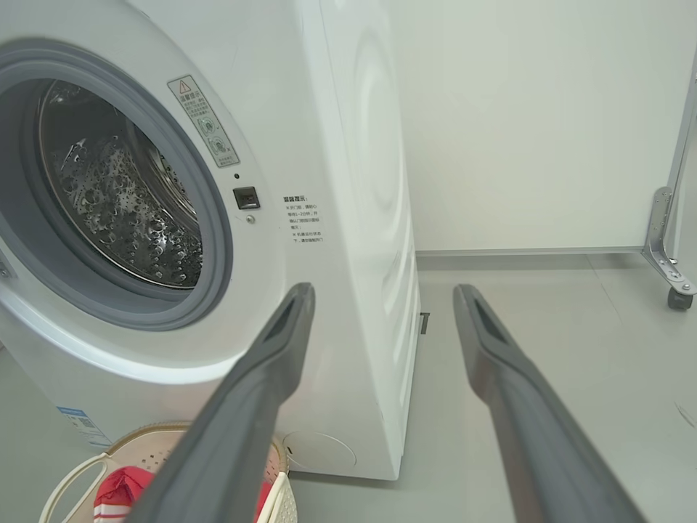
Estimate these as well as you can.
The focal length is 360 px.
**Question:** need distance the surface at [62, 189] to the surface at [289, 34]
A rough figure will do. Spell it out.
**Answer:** Four hundred forty-nine millimetres

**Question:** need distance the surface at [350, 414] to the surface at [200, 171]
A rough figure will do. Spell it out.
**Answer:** Three hundred twenty-four millimetres

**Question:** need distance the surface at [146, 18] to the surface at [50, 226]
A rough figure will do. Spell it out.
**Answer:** Three hundred fifty-three millimetres

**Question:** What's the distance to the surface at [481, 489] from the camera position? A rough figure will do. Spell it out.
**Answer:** Four hundred eighty-seven millimetres

